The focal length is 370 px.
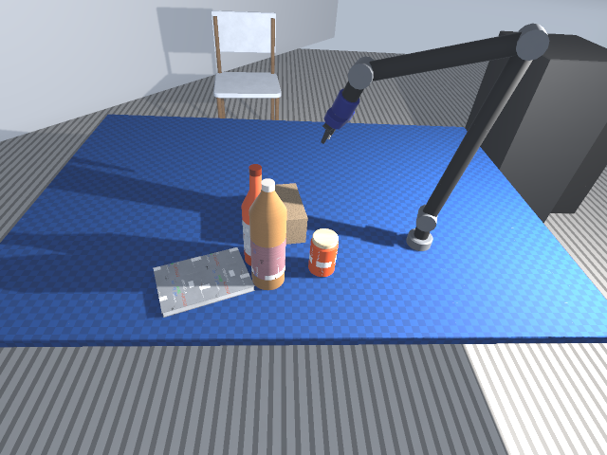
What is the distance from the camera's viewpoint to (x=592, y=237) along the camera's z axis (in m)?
2.230

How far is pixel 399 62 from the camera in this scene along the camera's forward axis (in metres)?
0.816

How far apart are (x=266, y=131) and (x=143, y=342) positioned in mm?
1091

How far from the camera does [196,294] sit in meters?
0.938

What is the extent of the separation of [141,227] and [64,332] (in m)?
0.379

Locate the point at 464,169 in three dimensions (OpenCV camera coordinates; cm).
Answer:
(40.9, -14.9, 95.0)

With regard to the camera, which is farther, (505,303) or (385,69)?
(505,303)

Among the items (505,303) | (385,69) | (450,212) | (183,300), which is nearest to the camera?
(385,69)

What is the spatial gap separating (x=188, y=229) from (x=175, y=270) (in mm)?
187

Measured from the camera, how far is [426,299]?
993mm

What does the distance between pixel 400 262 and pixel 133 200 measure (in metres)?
0.884

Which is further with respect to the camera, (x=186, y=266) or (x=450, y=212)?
(x=450, y=212)

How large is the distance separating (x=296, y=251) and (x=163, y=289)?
378 mm

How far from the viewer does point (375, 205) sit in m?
1.299

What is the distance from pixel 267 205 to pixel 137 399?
1007mm

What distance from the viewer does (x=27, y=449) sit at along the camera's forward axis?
1.216 metres

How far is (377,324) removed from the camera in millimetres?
922

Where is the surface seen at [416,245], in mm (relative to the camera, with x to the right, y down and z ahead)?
(340, 56, 1120)

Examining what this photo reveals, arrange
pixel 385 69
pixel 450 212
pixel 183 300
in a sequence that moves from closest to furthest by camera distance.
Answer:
pixel 385 69, pixel 183 300, pixel 450 212

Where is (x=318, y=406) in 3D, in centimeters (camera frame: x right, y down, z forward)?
(5.4, 66.0, 137.8)

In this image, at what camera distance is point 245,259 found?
41.59 inches

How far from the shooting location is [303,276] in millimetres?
1029
